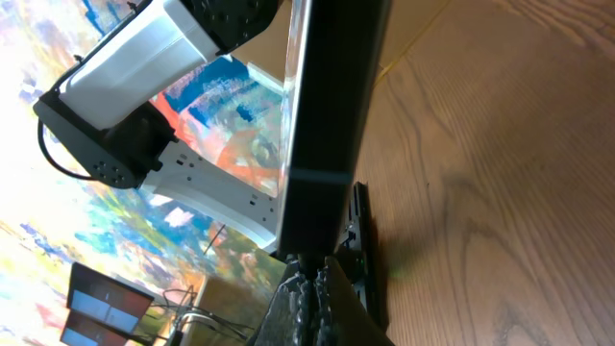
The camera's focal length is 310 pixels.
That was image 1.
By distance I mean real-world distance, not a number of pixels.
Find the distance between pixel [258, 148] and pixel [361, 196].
about 547 millimetres
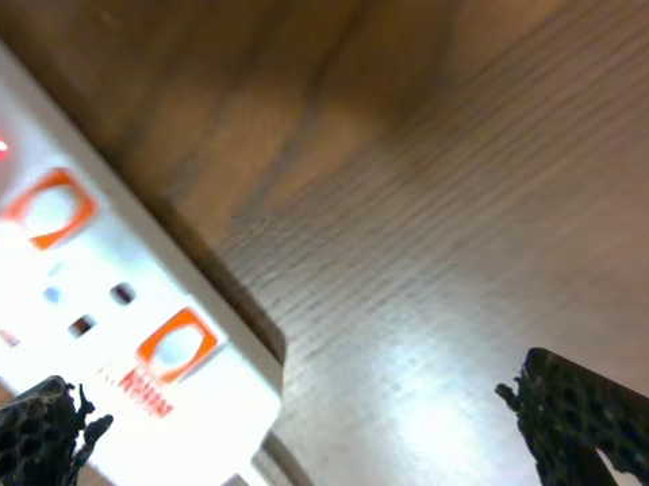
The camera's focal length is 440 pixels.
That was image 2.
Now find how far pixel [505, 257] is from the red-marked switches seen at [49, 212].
about 141 millimetres
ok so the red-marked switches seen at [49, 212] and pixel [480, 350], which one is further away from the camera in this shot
pixel [480, 350]
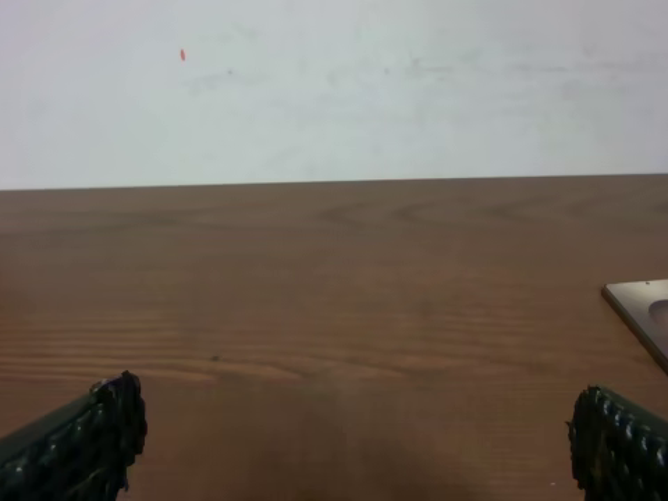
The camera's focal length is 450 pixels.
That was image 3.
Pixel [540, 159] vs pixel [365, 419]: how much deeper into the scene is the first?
about 298 millimetres
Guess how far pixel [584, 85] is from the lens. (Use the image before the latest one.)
about 134 millimetres
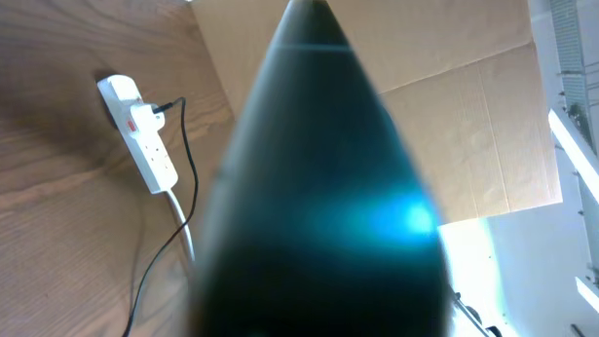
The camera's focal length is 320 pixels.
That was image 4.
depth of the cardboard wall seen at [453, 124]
about 810 millimetres
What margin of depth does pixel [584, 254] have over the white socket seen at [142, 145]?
about 2728 millimetres
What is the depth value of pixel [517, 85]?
about 746 millimetres
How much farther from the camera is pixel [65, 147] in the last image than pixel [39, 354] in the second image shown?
300 millimetres
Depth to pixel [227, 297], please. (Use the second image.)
about 151 millimetres
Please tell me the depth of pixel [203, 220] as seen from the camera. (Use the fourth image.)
about 674 millimetres
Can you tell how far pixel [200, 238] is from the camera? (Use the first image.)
about 1419 millimetres
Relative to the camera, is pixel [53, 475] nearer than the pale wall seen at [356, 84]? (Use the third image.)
yes
